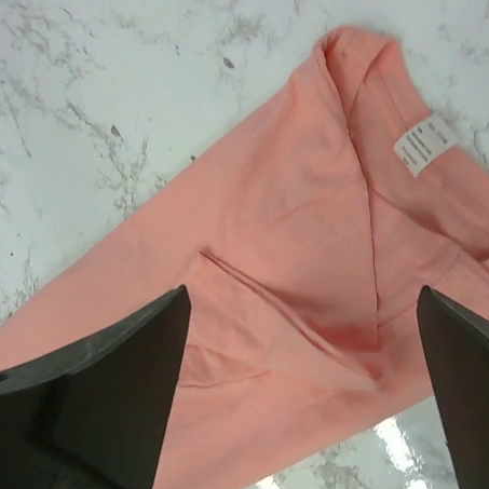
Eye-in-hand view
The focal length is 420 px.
Q1. right or left: to end up in the horizontal centre of the frame, which way does the white label move?
A1. Left

Q2. What horizontal direction, left or right, takes the cloth at <303, 240> to the white label in this picture?
A2. Right

Q3. Does the white label measure narrower than 6.2 centimeters? True or false?
A3. True

Q4. Which way in the image, up or down, should the robot move the white label to put it at the cloth at <303, 240>?
A4. Down

